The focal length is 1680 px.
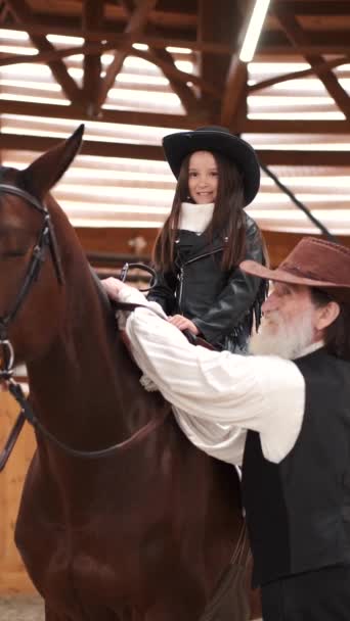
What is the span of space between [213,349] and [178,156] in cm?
112

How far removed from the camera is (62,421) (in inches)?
200

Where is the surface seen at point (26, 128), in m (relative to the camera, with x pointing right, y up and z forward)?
(-2.00, 2.45, 22.58)

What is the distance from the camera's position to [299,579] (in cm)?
469

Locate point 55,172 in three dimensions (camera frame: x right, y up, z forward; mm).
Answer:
(-330, 383, 4656)

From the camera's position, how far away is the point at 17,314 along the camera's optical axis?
4.52 metres

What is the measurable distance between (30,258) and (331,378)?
3.13 ft

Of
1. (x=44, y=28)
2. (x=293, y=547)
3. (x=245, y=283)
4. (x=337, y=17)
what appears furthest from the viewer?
(x=337, y=17)

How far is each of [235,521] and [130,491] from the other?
2.09ft

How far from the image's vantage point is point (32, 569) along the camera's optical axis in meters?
5.40

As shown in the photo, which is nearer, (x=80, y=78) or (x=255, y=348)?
(x=255, y=348)

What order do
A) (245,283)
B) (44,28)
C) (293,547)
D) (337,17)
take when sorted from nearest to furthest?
1. (293,547)
2. (245,283)
3. (44,28)
4. (337,17)

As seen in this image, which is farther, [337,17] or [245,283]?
[337,17]

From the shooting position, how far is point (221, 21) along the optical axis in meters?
19.4

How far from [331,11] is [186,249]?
14812 mm

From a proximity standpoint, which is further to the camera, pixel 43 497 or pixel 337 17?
pixel 337 17

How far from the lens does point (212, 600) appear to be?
17.7 feet

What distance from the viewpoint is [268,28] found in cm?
2098

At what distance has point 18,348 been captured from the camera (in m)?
4.65

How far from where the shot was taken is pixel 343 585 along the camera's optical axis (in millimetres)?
4639

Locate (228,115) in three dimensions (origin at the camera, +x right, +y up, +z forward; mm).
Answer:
(645, 2341, 20221)

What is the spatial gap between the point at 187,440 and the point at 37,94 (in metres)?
16.8

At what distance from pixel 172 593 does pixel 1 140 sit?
1669 cm
